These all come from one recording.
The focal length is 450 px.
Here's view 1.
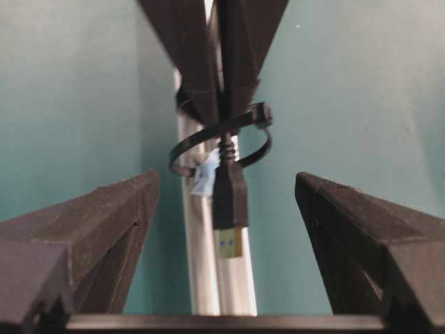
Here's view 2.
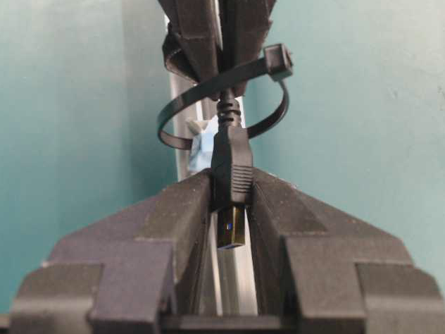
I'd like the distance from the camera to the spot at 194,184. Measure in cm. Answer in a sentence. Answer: I'd estimate 12.4 centimetres.
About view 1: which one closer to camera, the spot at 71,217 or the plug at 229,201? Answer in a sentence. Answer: That would be the spot at 71,217.
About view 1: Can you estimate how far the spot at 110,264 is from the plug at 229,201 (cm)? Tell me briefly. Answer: Best guess: 7.2 centimetres.
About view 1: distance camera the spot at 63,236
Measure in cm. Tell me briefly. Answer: Around 8.1 centimetres.
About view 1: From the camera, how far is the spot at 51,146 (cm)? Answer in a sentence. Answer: The depth is 24.9 centimetres.
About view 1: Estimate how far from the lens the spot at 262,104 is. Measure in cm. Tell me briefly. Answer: Maybe 15.6 centimetres.
